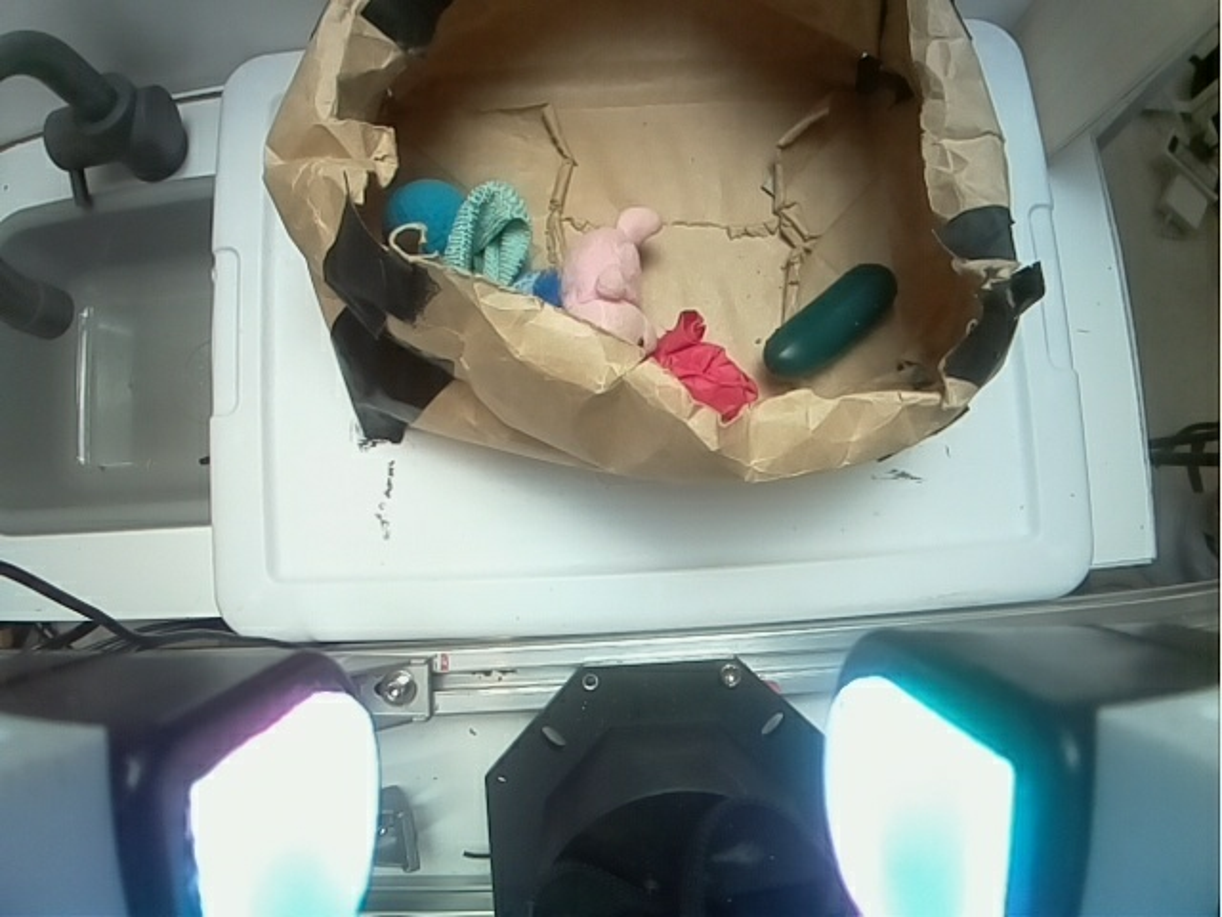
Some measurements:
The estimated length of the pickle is 7.2cm.
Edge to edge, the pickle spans 2.7cm.
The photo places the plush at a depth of 26.0cm.
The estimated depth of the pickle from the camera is 27.4cm.
